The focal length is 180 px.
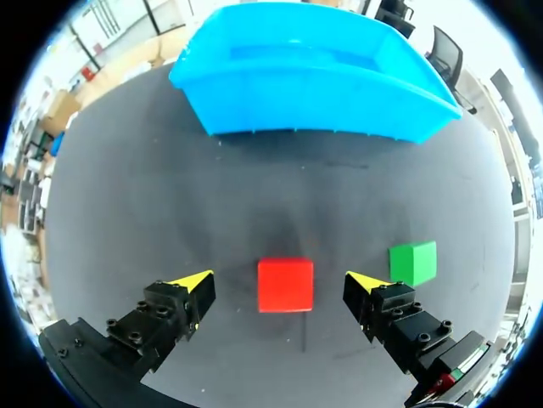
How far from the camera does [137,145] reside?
12.9 centimetres

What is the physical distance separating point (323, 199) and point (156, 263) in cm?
14.0

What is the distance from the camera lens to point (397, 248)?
4.57 inches

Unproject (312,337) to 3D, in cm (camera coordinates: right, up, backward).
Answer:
(2.6, -9.9, -10.9)

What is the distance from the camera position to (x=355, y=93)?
3.56 inches

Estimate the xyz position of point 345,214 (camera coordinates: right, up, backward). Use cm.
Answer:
(5.0, -0.5, -12.8)

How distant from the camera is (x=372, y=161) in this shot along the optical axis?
0.138m

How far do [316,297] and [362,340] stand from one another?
0.217ft

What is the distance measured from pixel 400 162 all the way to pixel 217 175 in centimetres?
16.6

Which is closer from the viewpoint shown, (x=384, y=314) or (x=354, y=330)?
(x=384, y=314)

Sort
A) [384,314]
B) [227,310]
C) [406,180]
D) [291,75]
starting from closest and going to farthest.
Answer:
[384,314], [291,75], [227,310], [406,180]

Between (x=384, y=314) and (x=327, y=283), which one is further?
(x=327, y=283)

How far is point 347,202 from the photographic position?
130 millimetres

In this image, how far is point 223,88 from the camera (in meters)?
0.085

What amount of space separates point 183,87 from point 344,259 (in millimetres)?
156

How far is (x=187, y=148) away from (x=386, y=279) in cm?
19.8

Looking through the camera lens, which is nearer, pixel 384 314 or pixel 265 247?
pixel 384 314

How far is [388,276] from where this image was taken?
120 millimetres

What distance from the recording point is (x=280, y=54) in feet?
0.512

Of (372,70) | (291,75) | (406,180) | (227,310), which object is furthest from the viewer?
(372,70)

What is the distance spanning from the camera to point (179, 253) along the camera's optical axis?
11.6cm

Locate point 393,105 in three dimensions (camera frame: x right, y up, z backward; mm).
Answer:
(84, 75, -96)

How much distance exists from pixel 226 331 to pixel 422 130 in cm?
24.5
